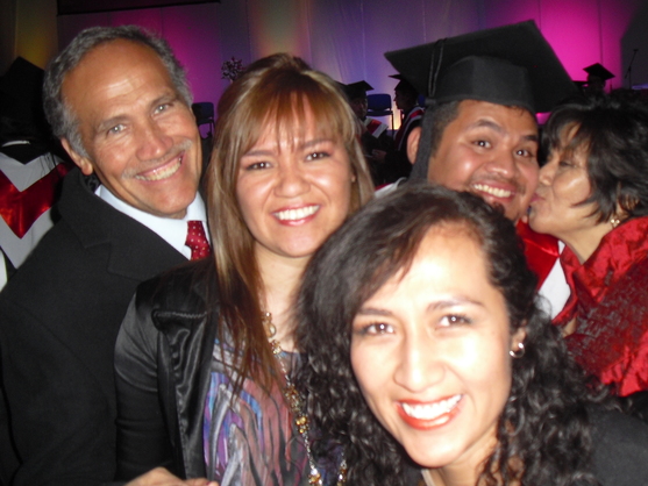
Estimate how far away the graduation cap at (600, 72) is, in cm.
802.5
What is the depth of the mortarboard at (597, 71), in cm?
802.5
